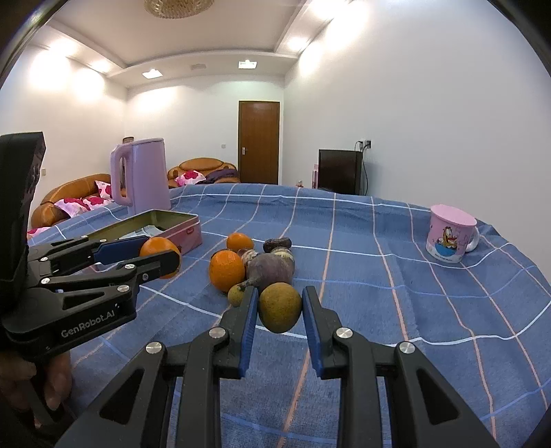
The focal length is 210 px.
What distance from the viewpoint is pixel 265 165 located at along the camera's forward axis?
441.0 centimetres

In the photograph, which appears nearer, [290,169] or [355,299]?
[355,299]

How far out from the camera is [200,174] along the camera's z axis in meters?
3.418

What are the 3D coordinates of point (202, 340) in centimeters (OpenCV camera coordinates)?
(-2.8, 3.9, 6.9)

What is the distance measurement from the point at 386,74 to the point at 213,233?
5.536ft

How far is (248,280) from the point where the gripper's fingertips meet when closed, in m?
0.079

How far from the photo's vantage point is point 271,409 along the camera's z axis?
10.5cm

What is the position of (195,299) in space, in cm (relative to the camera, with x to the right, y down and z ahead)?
(-8.9, 6.8, 21.2)

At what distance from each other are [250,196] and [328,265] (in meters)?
0.300

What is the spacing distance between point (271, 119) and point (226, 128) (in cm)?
98.9

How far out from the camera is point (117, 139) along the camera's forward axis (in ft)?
10.075

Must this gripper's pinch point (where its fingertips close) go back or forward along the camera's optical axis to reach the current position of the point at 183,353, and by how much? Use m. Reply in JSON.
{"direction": "back", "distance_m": 0.064}

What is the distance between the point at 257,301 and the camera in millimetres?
114

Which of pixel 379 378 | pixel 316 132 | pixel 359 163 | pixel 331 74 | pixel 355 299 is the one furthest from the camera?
pixel 316 132

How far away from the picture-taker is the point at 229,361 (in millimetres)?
63

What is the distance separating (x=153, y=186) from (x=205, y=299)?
1.419 feet

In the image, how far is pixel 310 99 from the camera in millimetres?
2554

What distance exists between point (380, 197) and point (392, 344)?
1.555 meters

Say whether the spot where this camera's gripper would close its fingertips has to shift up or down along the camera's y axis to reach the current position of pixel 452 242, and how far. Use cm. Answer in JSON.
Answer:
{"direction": "up", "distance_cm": 2.7}

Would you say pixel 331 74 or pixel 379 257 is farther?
pixel 331 74

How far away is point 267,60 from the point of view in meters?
2.905

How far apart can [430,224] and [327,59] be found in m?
2.650

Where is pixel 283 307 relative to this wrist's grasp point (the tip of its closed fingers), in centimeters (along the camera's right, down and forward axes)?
(0.2, 0.1, -2.1)

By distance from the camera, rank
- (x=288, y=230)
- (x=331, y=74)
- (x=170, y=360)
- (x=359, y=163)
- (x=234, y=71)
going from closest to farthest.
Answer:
(x=170, y=360), (x=288, y=230), (x=359, y=163), (x=331, y=74), (x=234, y=71)

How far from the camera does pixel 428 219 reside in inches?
14.93

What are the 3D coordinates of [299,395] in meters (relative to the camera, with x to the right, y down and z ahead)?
(0.015, 0.109, 0.115)

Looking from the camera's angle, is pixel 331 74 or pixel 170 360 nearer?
pixel 170 360
